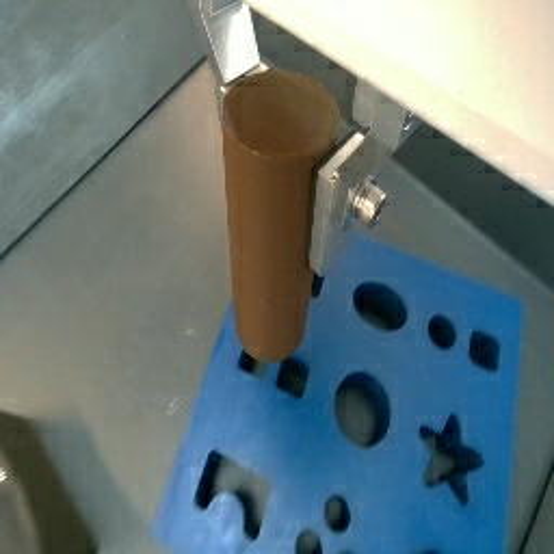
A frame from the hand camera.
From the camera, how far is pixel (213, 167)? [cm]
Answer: 39.9 centimetres from the camera.
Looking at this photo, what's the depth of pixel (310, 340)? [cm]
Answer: Around 27.6 centimetres.
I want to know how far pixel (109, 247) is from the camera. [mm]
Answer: 372 millimetres or so.
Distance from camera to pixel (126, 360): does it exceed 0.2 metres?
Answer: Yes
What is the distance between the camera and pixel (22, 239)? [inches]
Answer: Depth: 15.0 inches.
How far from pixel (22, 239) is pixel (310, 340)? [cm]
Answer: Straight line: 34.1 centimetres.
